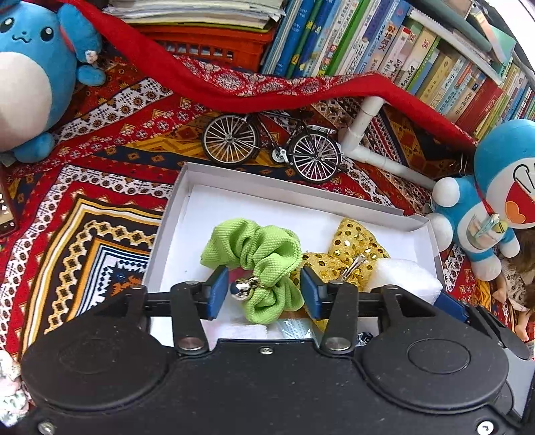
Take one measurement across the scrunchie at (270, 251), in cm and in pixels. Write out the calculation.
Real size: about 7.6 cm
Opposite edges: (225, 220), (298, 309)
Apparent size = sqrt((298 - 225)^2 + (309 - 220)^2) = 115 px
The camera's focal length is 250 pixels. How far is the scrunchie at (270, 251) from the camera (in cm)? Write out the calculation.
Distance from the camera = focal length * real size / apparent size = 250 * 7.6 / 115 = 16.5 cm
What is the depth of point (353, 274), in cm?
20.0
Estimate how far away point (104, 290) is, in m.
0.172
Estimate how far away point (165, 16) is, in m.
0.187
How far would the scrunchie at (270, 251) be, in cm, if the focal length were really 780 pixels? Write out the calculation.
Distance from the camera = focal length * real size / apparent size = 780 * 7.6 / 115 = 51.5 cm
